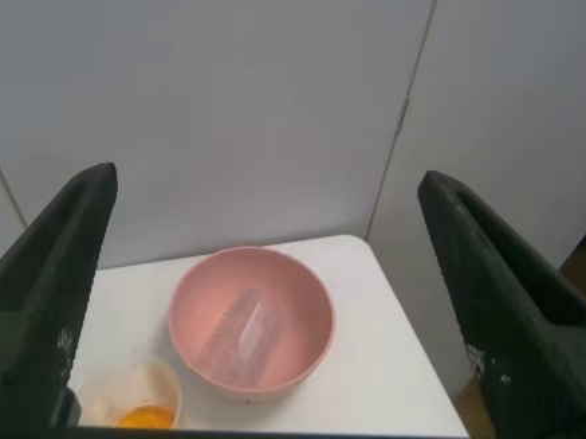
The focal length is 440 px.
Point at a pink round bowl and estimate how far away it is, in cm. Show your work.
Position in the image: (243, 270)
Edge pixels: (197, 374), (305, 266)
Apparent span = sqrt((305 - 197)^2 + (374 - 266)^2) = 153 px
Actual span: about 13.9 cm
Distance = focal length * actual span / apparent span = 440 * 13.9 / 153 = 40.0 cm
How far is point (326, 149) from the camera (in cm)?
46.2
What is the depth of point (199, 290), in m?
0.426
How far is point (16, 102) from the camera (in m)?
0.362
